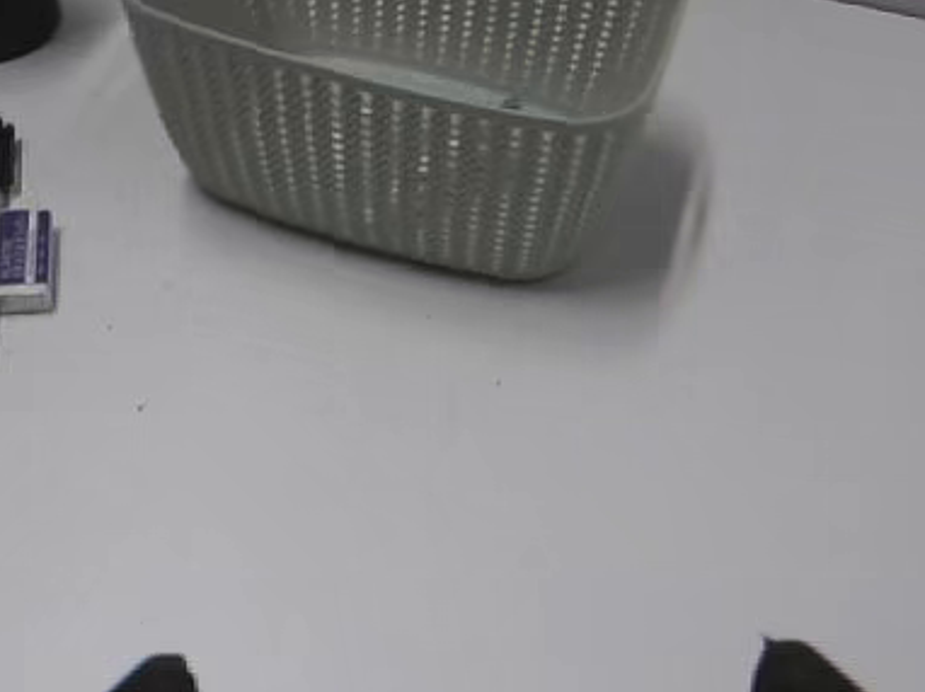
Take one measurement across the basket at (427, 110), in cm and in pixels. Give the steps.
Physical size ≈ 18.6 cm
Edges: (163, 119), (642, 119)
Size in the image = 642 - 163 = 479 px
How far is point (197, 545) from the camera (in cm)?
39.6
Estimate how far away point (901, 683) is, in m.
0.392
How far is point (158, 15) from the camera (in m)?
0.424
